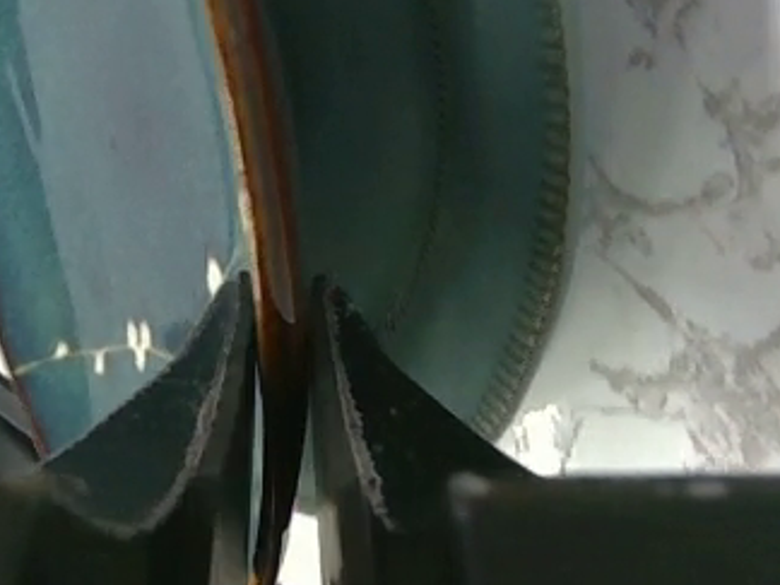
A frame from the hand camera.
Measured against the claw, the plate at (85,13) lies left.
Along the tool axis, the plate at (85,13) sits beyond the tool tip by 0.093m.
